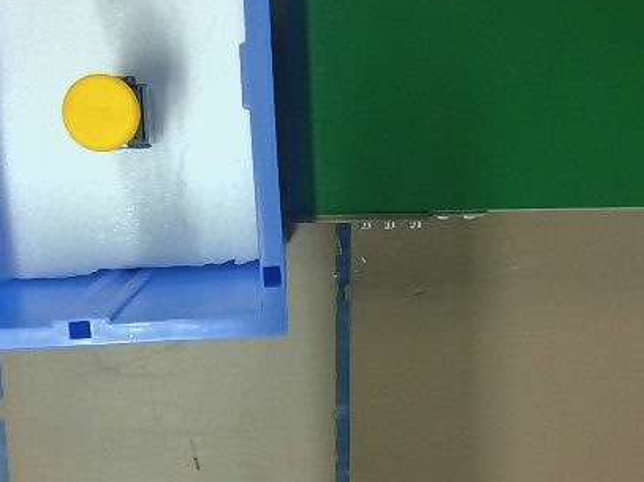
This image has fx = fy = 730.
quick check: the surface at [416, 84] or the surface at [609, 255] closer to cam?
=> The surface at [416, 84] is closest.
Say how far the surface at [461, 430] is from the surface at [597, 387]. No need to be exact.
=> My estimate is 10 centimetres.
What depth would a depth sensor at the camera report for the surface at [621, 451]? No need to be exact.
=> Depth: 52 centimetres.
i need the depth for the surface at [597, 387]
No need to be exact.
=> I'd say 51 centimetres.
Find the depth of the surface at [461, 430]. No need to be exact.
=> Around 51 centimetres.
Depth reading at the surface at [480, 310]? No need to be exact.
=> Close to 50 centimetres.
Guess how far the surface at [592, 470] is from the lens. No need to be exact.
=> About 52 centimetres from the camera.
